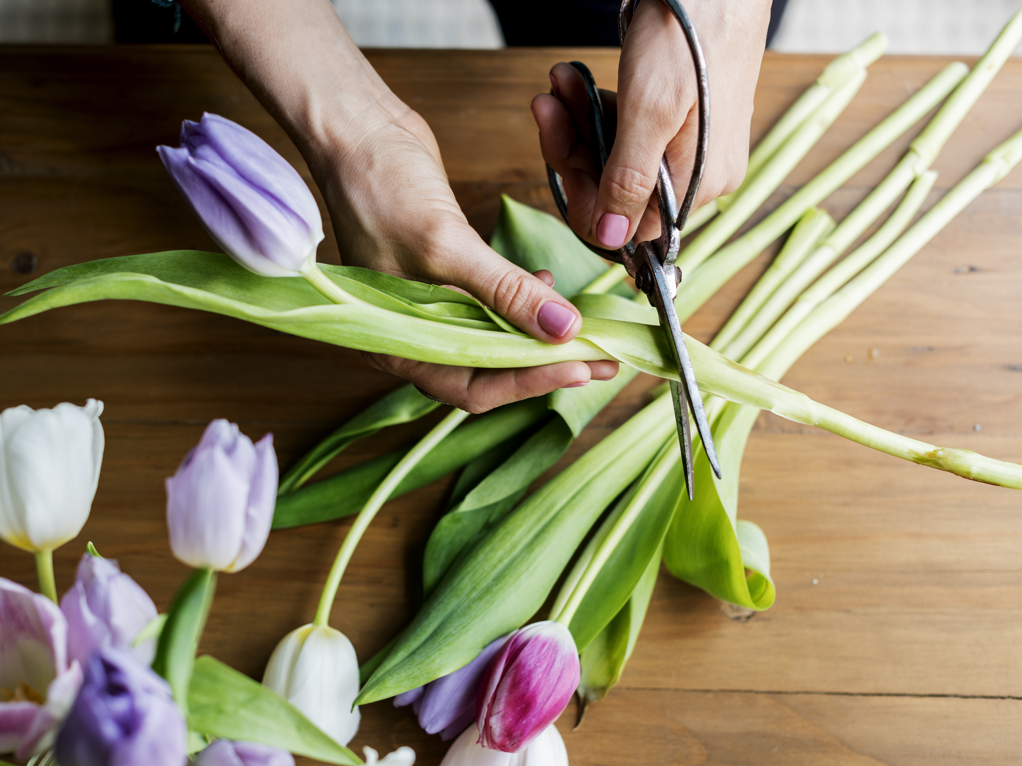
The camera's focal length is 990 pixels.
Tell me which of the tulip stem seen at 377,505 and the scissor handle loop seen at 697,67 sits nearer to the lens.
Closer: the scissor handle loop
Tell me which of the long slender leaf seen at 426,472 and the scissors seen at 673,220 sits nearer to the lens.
Closer: the scissors
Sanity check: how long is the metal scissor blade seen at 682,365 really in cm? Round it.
Around 9 cm, longest side.
